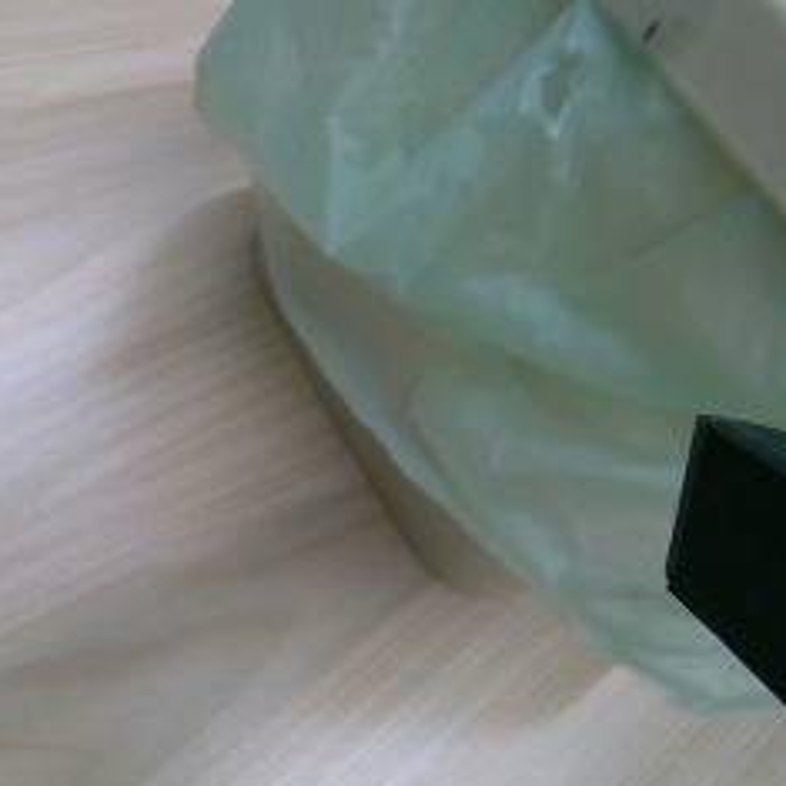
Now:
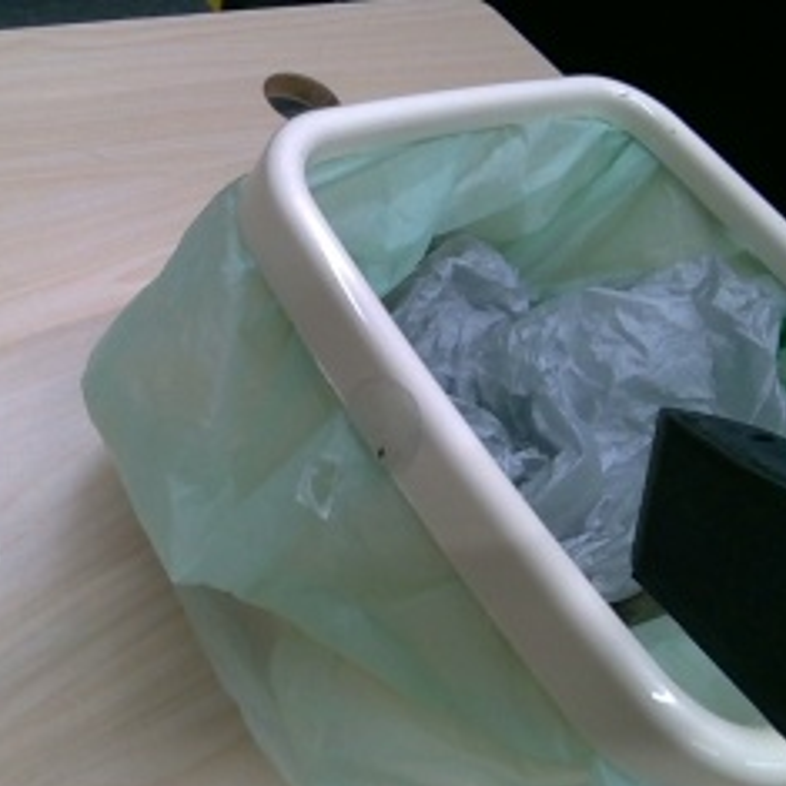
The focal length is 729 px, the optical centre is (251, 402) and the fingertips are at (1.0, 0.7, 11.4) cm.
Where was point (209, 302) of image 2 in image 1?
out of view
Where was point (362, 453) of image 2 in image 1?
[614, 43]
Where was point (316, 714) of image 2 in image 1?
[485, 429]
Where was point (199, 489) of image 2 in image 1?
[362, 146]
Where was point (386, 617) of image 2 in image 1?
[603, 291]
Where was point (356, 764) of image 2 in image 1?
[544, 472]
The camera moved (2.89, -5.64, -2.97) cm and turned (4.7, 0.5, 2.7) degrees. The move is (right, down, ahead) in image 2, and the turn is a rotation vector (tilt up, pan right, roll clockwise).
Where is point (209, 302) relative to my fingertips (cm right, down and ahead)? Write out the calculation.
Match in image 1: out of view, so can't triangulate
Depth by eye ≈ 15.7 cm
Right of the camera = (x - centre x) · depth / focal length = (209 - 251) · 15.7 / 729 = -0.9 cm
Down from the camera = (y - centre y) · depth / focal length = (302 - 402) · 15.7 / 729 = -2.2 cm
From the fingertips = (right, down, depth) - fingertips = (-0.9, -2.2, 15.7) - (1.0, 0.7, 11.4) = (-1.9, -2.9, 4.3) cm
Between the fingers? no
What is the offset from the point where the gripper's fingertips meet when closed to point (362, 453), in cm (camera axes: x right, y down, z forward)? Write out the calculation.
Match in image 1: (614, 43)
Lens distortion: small
Corrected for the turn = (614, 43) rotated by (-4.7, -0.5, -2.7) degrees = (578, 100)
Shift in y = 100 - 453 = -353 px
Pixels from centre = 100 - 402 = -302 px
Depth = (focal length · move down - pixels from centre · move ahead) / shift = (729 · (-5.64) - (-302) · (-2.97)) / (-353) = (-4111.56 - 896.94) / (-353) = -5008.5 / (-353) = 14.2 cm
Right of the camera = (x - centre x) · depth / focal length = (362 - 251) · 14.2 / 729 = 2.2 cm
Down from the camera = (y - centre y) · depth / focal length = (453 - 402) · 14.2 / 729 = 1.0 cm
From the fingertips = (right, down, depth) - fingertips = (2.2, 1.0, 14.2) - (1.0, 0.7, 11.4) = (1.2, 0.3, 2.8) cm
Between the fingers? no
